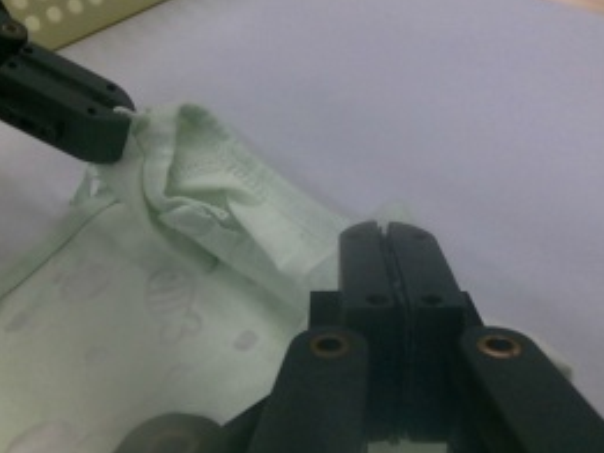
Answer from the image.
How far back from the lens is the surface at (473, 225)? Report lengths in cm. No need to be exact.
I'd estimate 20 cm.
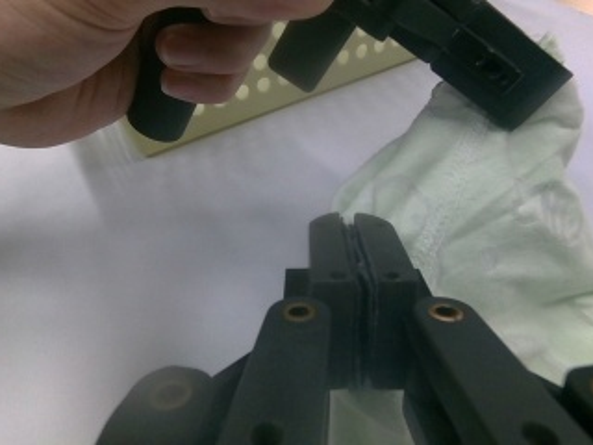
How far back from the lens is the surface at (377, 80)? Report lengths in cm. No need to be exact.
I'd estimate 29 cm.
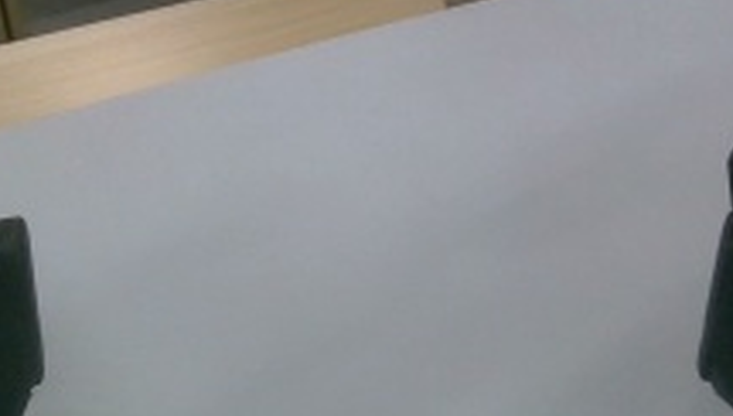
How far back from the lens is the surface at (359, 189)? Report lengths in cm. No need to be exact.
I'd estimate 32 cm.
